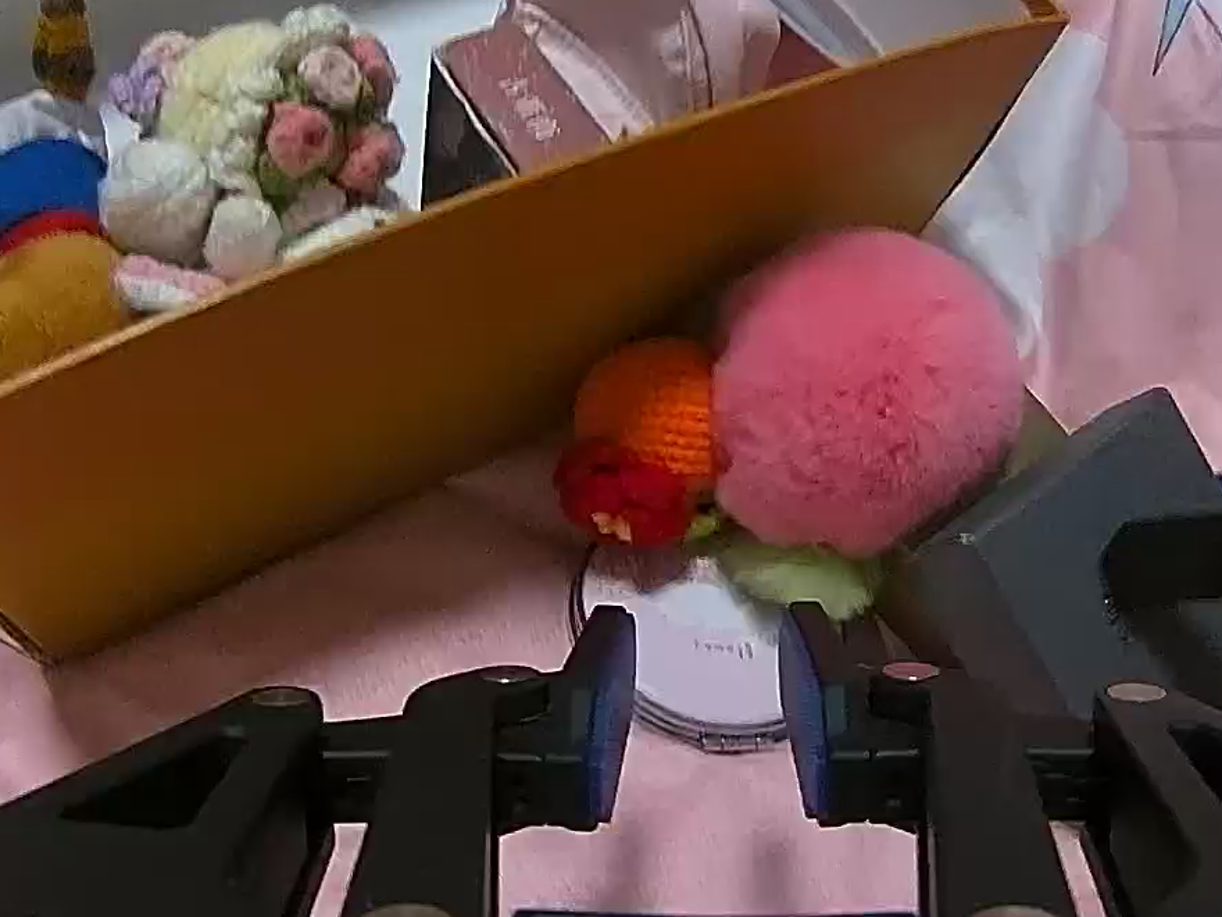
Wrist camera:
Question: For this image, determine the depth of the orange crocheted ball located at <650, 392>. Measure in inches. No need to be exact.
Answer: 10 inches

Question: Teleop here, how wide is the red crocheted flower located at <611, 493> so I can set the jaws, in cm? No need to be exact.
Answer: 2 centimetres

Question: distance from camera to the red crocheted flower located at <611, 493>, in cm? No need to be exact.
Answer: 24 centimetres

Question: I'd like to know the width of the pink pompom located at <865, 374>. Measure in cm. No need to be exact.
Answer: 7 centimetres

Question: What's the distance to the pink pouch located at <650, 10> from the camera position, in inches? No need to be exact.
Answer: 9 inches

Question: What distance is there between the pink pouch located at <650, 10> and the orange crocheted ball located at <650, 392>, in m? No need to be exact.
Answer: 0.09 metres

